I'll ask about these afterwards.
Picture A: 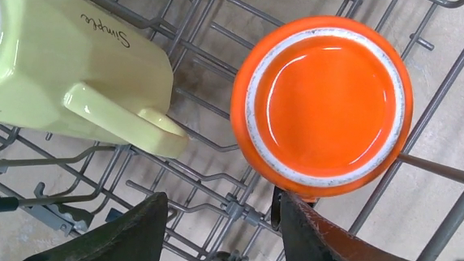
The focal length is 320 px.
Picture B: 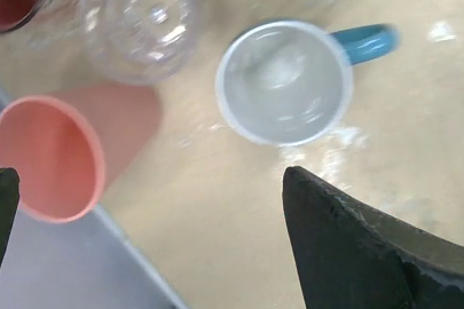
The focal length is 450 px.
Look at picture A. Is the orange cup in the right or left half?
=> right
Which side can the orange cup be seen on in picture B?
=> left
